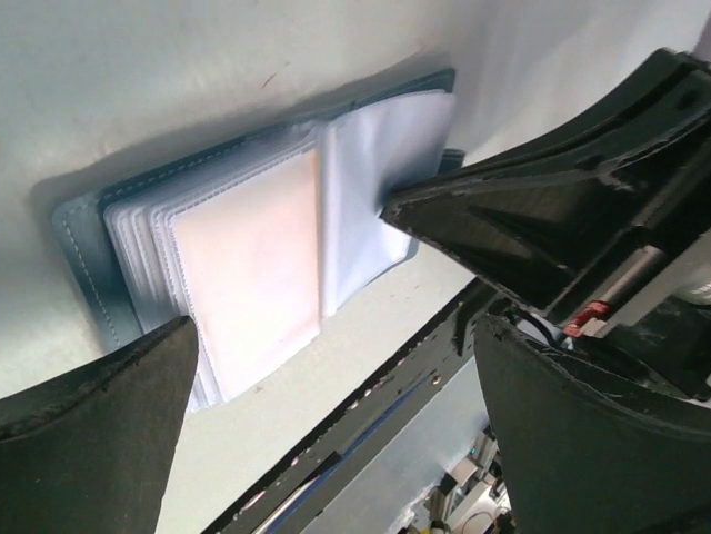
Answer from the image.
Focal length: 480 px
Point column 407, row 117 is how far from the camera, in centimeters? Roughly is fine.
The distance from the camera to point column 407, row 117 is 19 cm.
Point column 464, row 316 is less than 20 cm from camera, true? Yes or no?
No.
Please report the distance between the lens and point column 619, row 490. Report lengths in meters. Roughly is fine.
The estimated depth of point column 619, row 490 from the camera is 0.07 m.
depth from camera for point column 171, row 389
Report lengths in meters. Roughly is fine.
The distance between the lens and point column 171, row 389 is 0.12 m.
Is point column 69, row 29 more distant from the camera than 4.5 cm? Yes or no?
Yes.
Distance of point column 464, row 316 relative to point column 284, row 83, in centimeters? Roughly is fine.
Straight-line distance, point column 284, row 83 to point column 464, row 316: 28 cm.
